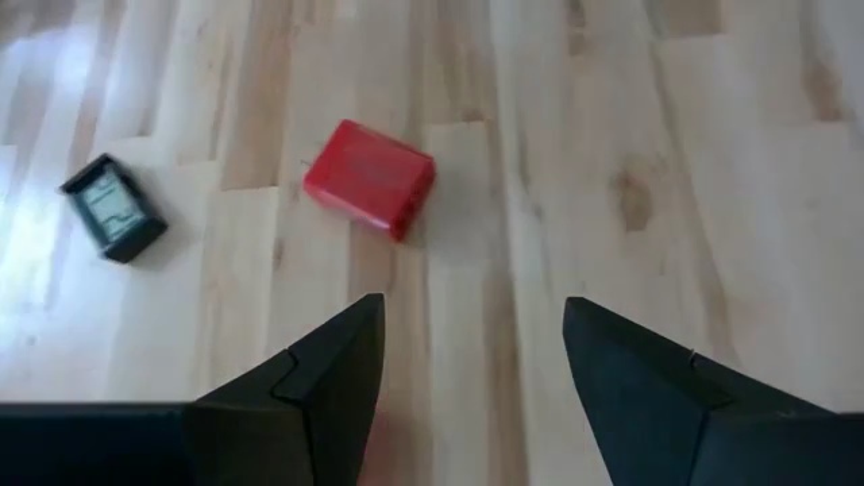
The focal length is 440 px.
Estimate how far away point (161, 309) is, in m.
0.245
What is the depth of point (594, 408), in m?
0.090
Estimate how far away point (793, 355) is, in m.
0.195
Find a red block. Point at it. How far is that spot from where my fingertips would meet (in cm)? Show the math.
Where the fingertips would meet: pixel (475, 322), depth ~ 11.0 cm
Red block: pixel (367, 177), depth ~ 22.2 cm
Ahead = object depth - fingertip depth = 22.2 - 11.0 = 11.2 cm
Right of the fingertips ~ -4.4 cm
Down from the fingertips ~ -5.4 cm
Straight-line distance = sqrt(ahead**2 + right**2 + down**2) = sqrt(11.2**2 + (-4.4)**2 + (-5.4)**2) = 13.2 cm
